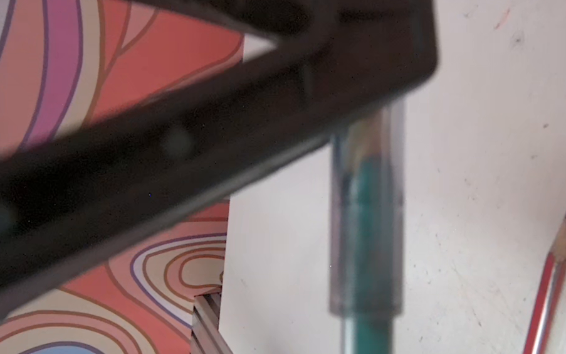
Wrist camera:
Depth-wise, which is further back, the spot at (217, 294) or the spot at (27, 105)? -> the spot at (217, 294)
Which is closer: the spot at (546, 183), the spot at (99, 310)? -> the spot at (546, 183)
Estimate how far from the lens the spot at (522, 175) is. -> approximately 15.4cm
